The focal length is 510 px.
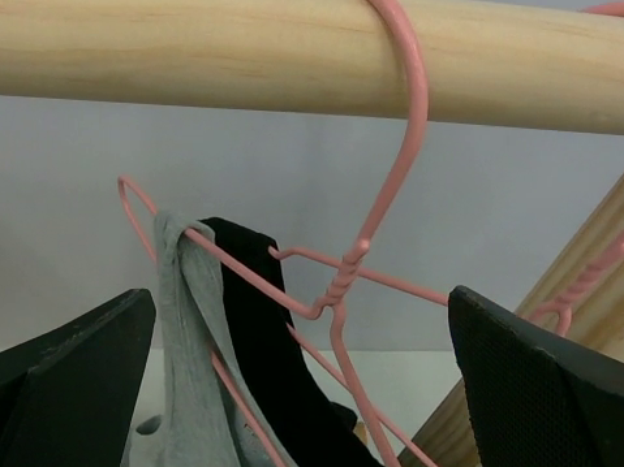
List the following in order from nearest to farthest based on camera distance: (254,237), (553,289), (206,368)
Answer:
(553,289), (206,368), (254,237)

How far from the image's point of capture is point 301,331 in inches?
25.78

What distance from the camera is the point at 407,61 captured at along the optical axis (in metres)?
0.105

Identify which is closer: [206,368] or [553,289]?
[553,289]

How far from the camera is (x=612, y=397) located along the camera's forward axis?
7.2cm

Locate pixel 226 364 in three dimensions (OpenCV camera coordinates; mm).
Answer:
(-46, 71, 271)

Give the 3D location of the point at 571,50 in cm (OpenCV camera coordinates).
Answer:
(5.7, -4.1, 11.4)

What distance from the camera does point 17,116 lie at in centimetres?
39.2

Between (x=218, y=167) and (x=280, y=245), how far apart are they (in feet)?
0.398

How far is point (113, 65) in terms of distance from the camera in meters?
0.099

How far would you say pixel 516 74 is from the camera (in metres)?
0.112

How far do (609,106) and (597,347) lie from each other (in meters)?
0.108

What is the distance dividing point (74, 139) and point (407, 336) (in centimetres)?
47.9

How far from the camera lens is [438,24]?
0.106 metres

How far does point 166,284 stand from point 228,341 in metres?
0.045

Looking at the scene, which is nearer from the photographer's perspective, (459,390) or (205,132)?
(459,390)

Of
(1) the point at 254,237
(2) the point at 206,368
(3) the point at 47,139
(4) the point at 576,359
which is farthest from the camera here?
(3) the point at 47,139

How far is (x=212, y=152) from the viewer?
1.433ft

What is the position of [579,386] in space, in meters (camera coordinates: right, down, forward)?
(0.041, 0.024, 0.080)

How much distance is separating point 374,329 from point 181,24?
23.82 inches

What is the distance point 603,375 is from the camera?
0.275 ft

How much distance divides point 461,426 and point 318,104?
233 mm

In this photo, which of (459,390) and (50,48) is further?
(459,390)
